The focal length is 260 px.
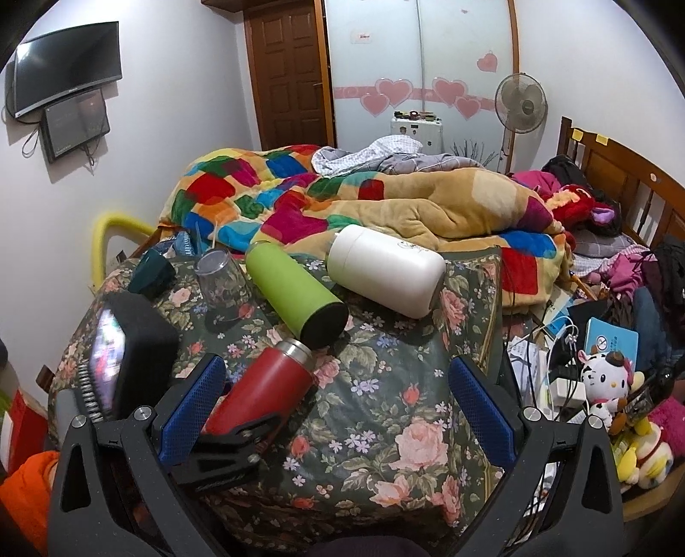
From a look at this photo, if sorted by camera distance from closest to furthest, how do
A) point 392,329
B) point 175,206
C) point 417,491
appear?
point 417,491, point 392,329, point 175,206

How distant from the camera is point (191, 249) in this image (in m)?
0.67

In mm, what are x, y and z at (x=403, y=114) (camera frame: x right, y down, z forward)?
(444, -1180, 1611)

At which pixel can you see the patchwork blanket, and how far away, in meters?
(300, 201), 0.729 meters

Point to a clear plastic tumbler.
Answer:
(223, 283)

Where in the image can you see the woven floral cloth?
(386, 407)

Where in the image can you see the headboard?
(621, 171)

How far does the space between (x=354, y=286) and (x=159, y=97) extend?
1970 millimetres

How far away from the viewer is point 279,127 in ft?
8.19

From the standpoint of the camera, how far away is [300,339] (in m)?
0.27

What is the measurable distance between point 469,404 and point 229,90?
2933 mm

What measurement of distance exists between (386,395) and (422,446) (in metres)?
0.07

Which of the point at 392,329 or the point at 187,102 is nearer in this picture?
the point at 392,329

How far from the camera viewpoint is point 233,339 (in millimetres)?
322

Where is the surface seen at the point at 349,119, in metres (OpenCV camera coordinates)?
(0.062, -1.284, 1.870)

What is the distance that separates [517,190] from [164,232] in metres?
1.18

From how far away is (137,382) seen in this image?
82 mm

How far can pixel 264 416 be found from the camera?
187mm

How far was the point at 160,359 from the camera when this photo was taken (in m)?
0.09

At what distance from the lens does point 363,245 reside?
31.1cm

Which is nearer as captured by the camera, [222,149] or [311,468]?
[311,468]
